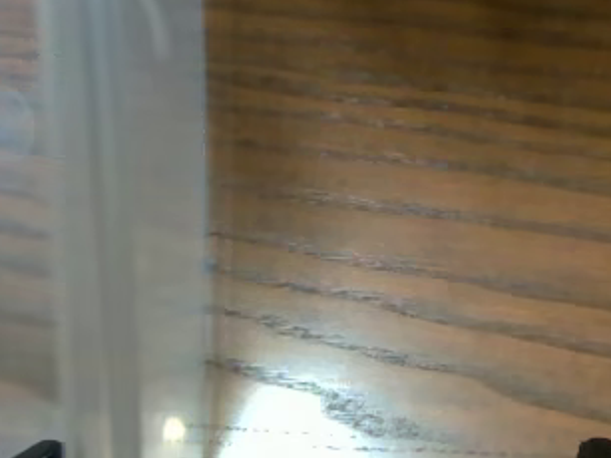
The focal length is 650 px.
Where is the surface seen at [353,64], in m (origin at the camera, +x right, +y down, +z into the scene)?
(0.012, -0.040, 0.159)

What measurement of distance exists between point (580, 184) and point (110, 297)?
0.411 feet

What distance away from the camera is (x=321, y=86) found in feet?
0.53

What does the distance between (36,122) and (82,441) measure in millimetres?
90

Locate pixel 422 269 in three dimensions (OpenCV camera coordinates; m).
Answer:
(0.030, 0.011, 0.167)

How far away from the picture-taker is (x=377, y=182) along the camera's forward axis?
0.16 metres

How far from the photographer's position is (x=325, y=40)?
15.9cm

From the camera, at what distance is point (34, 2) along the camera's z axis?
0.534 feet

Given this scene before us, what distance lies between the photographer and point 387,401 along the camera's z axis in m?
0.17

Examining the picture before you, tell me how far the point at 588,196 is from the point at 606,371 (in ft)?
0.15

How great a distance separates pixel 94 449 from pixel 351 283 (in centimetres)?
8.9

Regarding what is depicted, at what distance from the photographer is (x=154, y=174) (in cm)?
16.7

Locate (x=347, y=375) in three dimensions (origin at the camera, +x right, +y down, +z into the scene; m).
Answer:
(0.011, 0.040, 0.173)

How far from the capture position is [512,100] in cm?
15.8

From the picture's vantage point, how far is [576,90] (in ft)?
0.51

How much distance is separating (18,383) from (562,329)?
0.15 meters

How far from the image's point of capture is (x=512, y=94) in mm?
158

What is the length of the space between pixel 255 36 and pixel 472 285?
8.3 cm
